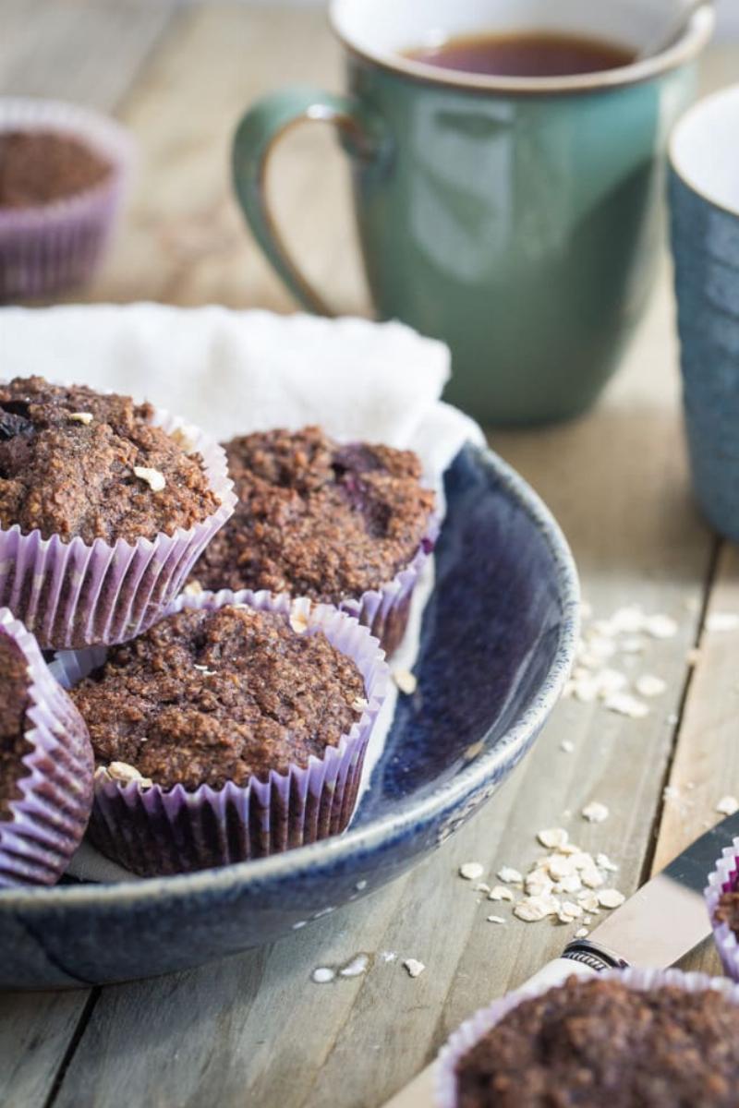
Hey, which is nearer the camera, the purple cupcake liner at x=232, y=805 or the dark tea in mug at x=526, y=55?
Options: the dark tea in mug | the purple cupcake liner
the purple cupcake liner
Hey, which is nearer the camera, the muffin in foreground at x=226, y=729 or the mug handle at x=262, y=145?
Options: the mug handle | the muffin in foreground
the muffin in foreground
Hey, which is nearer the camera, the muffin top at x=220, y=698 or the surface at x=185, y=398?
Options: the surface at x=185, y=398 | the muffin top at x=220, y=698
the muffin top at x=220, y=698
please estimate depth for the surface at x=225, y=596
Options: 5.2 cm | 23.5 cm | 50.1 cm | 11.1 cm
50.1 cm
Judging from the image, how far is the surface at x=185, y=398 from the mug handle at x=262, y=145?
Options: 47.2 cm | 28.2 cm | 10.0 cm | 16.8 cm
10.0 cm
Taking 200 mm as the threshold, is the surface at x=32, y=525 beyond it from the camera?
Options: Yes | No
Yes
